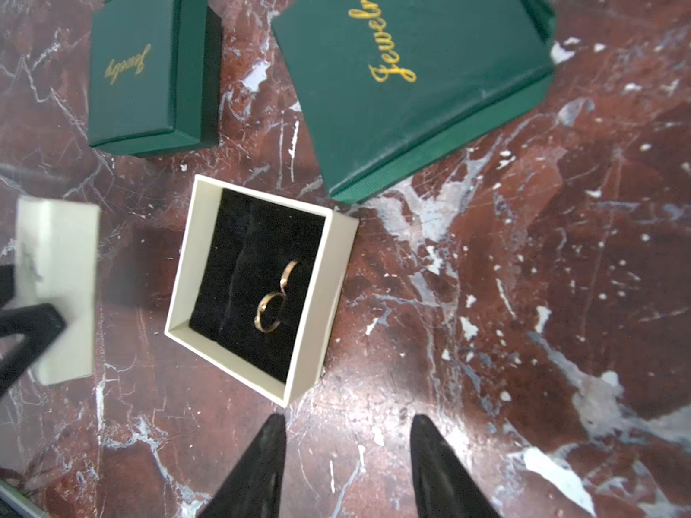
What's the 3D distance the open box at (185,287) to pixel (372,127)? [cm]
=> 12.6 cm.
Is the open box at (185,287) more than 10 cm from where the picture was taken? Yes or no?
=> Yes.
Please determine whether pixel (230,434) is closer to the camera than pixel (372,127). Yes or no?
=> No.
